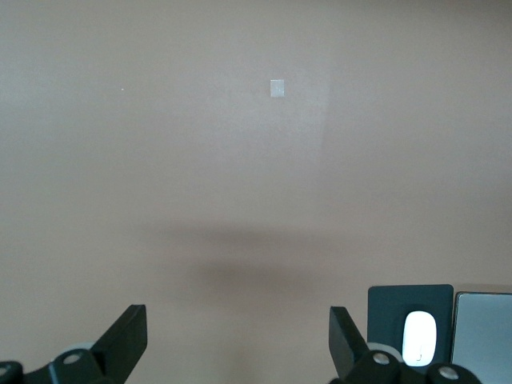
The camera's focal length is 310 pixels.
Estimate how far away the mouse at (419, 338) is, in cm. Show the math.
Real size ≈ 10.8 cm
Opposite edges: (419, 310), (419, 366)
Size in pixels = 366 − 310 = 56 px
Depth = focal length × real size ÷ size in pixels = 310 × 10.8 ÷ 56 = 59.8 cm
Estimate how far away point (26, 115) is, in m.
0.57
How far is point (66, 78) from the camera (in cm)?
55.6
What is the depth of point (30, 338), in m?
0.62
